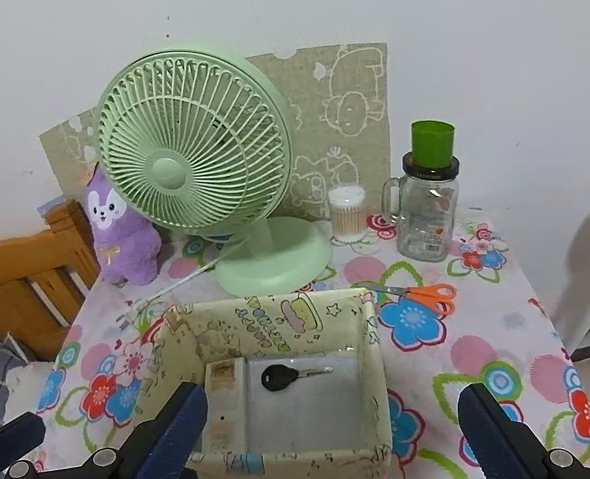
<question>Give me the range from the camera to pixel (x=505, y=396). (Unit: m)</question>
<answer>Roughly 0.264m from the viewpoint.</answer>
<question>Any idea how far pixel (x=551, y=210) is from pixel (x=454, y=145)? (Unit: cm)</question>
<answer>roughly 27.5cm</answer>
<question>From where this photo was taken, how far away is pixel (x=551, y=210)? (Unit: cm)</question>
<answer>Pixel (x=551, y=210) sits about 54.5cm away.</answer>
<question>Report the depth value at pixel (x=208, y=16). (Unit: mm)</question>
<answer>Around 395mm.</answer>
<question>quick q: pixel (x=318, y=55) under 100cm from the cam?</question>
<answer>Yes.</answer>
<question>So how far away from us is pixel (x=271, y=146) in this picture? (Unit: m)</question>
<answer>Pixel (x=271, y=146) sits about 0.297m away.</answer>
